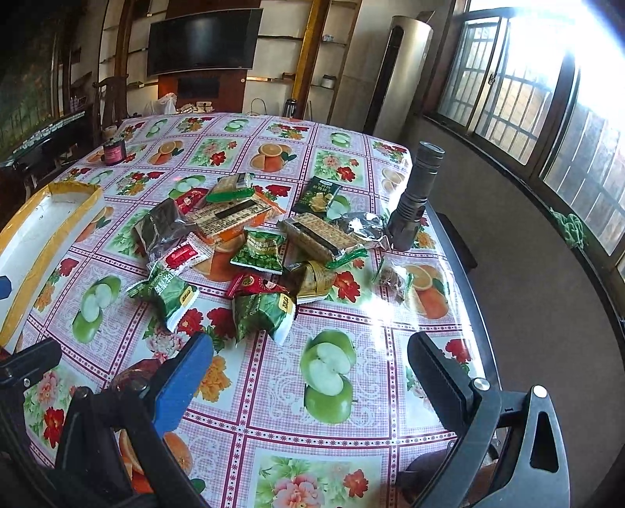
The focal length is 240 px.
The flashlight at (415, 199) is at a depth of 27.8 centimetres.
In this photo, of the point at (287, 251) and the point at (200, 362), the one closer to the camera is the point at (200, 362).
Relative to the camera, the point at (409, 300) sits at a depth of 26.5 centimetres.
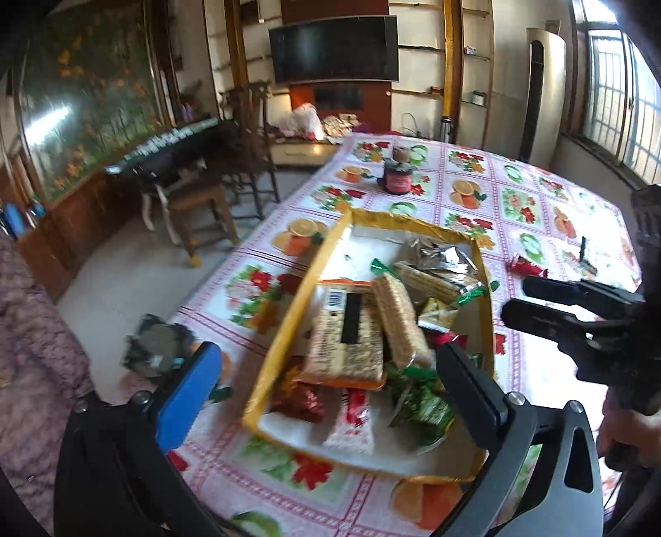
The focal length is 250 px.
The yellow-rimmed tray at (286, 329) is at a depth of 21.3 centimetres.
In this photo, of the wooden stool at (196, 196) and the piled snack packets at (354, 329), the one closer to the camera is the piled snack packets.
Relative to the camera, the point at (257, 369) sits at a depth of 22.7 centimetres.
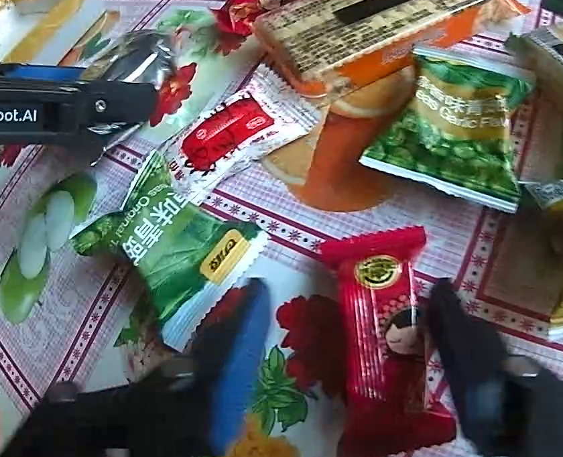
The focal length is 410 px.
The green packet at (173, 244) is at a depth of 13.1 centimetres.
In this photo, of the red candy packet at (388, 338) and the point at (519, 97), the one closer to the camera is the red candy packet at (388, 338).
Relative to the camera, the point at (311, 183) sits at a depth of 15.6 centimetres.
